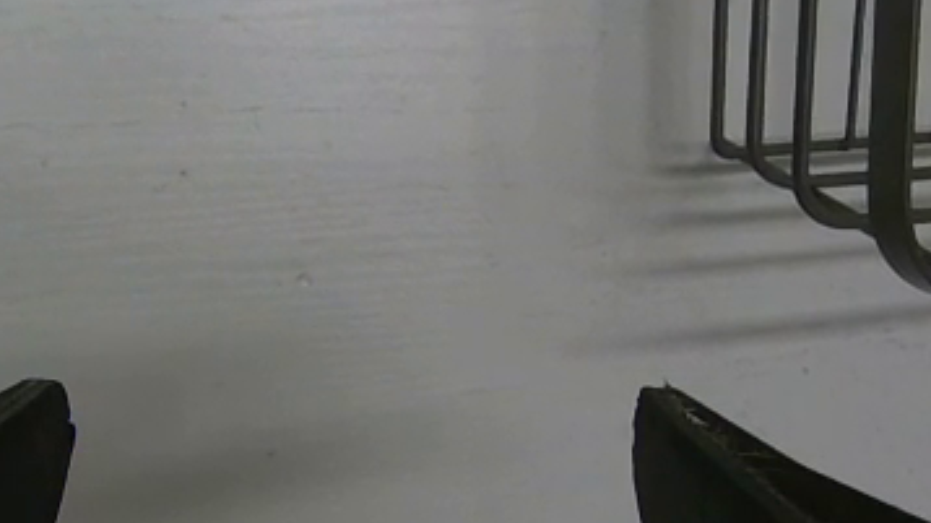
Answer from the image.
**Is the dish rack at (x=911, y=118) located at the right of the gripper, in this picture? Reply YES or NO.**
YES.

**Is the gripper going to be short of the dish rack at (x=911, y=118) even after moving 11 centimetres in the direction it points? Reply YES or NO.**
NO.

